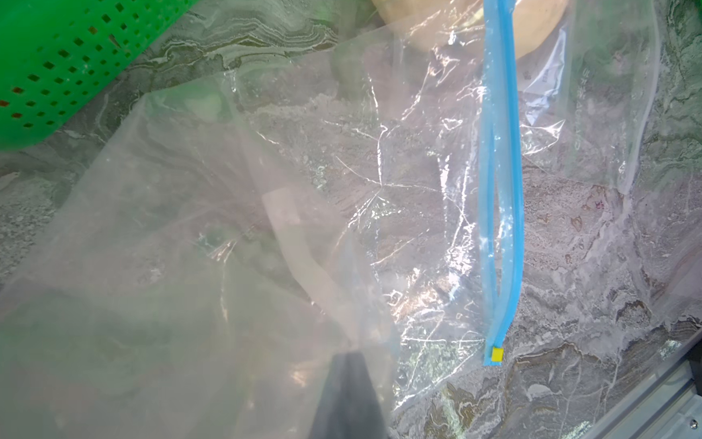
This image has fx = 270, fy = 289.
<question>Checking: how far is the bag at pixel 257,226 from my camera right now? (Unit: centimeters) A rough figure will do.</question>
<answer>Approximately 19 cm</answer>
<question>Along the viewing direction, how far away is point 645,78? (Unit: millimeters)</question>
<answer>Approximately 290 mm</answer>
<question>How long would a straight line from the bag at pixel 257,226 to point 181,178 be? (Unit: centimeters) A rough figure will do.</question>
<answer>Approximately 6 cm</answer>
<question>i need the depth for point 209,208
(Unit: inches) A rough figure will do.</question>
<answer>Approximately 7 in</answer>
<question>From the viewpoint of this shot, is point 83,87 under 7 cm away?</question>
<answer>Nope</answer>
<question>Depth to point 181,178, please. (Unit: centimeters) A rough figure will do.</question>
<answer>Approximately 17 cm</answer>
